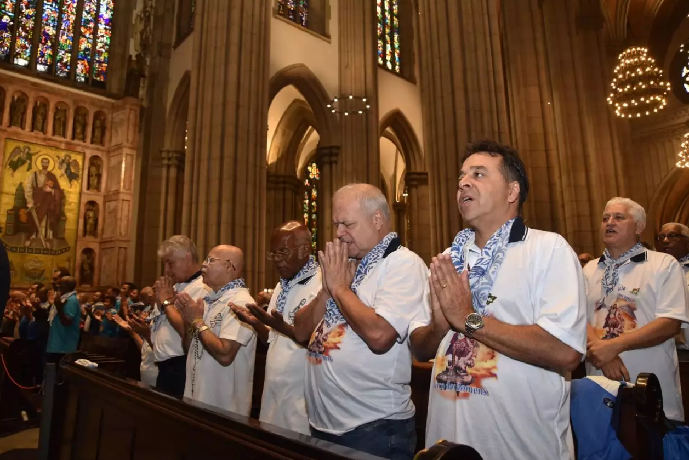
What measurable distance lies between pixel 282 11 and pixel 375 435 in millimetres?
14231

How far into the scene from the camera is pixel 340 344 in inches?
69.2

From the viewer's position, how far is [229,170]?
9.04 metres

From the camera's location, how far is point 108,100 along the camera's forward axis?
15.3 metres

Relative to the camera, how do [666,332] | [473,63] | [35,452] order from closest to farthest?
[666,332], [35,452], [473,63]

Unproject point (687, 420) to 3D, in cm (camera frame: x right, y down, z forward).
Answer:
(191, 106, 273)

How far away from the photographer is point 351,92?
44.9 ft

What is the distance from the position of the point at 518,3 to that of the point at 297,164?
946cm

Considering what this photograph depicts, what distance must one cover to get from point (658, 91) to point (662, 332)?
9096mm

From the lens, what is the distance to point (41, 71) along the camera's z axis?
1479 centimetres

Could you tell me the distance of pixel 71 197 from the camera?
566 inches

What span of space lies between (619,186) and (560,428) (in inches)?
503

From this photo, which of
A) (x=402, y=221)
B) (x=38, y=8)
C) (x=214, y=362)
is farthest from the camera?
(x=402, y=221)

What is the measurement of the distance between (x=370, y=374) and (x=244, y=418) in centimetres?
51

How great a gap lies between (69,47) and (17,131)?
11.5ft

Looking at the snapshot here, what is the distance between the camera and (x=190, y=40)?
14536 mm

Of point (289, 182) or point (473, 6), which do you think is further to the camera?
point (289, 182)

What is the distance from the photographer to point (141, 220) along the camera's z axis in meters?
14.4

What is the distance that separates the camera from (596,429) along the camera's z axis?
162 cm

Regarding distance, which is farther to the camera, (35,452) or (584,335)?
(35,452)

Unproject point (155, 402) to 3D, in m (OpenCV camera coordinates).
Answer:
(-0.65, 0.60, 1.69)

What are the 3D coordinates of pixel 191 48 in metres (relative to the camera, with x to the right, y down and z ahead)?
(-4.48, -5.30, 14.32)

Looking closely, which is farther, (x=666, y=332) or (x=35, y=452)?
(x=35, y=452)
